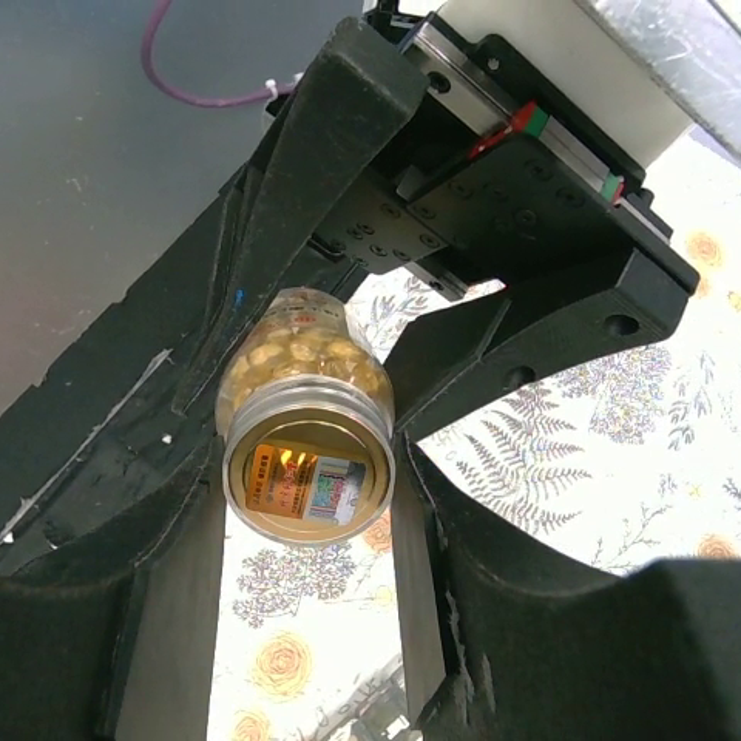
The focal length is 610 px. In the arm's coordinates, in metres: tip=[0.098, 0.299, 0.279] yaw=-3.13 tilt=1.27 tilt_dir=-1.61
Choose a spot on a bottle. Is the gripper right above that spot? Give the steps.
Bottle: at (306, 392)
Going straight down, the gripper lands at: (312, 455)
Offset right in the image ≈ -0.004 m
Offset up in the image ≈ 0.010 m
Image right, in the arm's axes = (cos(yaw), sin(yaw)) = (cos(-3.13), sin(-3.13)) = (-1.000, -0.012)
Image up, in the arm's axes = (-sin(yaw), cos(yaw)) = (0.012, -1.000)
Move = offset right × image right + offset up × image up = -0.004 × (-1.000, -0.012) + 0.010 × (0.012, -1.000) = (0.004, -0.010) m
Target = tip + move = (0.098, 0.299) + (0.004, -0.010) = (0.102, 0.289) m
Length of the move = √(0.004² + (-0.010)²) = 0.011 m
Lined up (within 0.02 m)? 0.011 < 0.02, so yes
